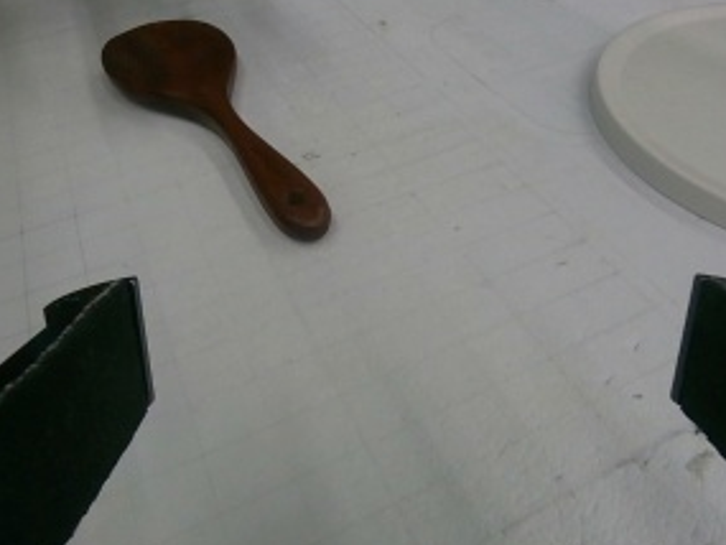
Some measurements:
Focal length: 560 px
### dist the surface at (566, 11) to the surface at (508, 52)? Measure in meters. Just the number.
0.07

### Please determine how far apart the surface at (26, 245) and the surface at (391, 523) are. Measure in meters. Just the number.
0.19

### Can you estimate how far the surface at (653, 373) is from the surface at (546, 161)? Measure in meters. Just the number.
0.12

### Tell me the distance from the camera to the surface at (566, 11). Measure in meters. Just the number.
0.37

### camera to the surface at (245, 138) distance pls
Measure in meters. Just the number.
0.26

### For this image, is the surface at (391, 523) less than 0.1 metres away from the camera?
no

